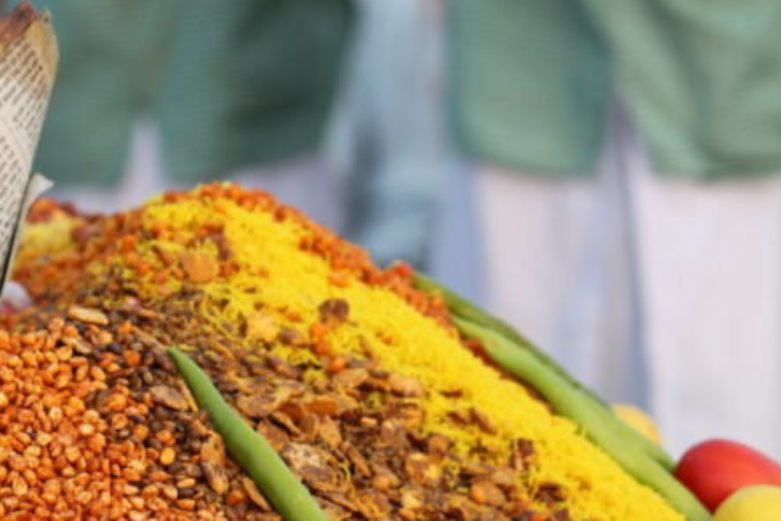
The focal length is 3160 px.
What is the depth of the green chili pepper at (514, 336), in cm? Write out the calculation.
Endpoints: (415, 275), (673, 460)
Actual size: about 15.5 cm
Size in the image = sqrt((673 - 415)^2 + (460 - 275)^2) = 317 px
Distance from the camera = focal length * actual size / size in the image = 3160 * 15.5 / 317 = 154.5 cm
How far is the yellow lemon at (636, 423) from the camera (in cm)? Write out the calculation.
Endpoints: (611, 405), (661, 441)
Actual size: about 3.1 cm
Size in the image = sqrt((661 - 611)^2 + (441 - 405)^2) = 62 px
Distance from the camera = focal length * actual size / size in the image = 3160 * 3.1 / 62 = 158.0 cm
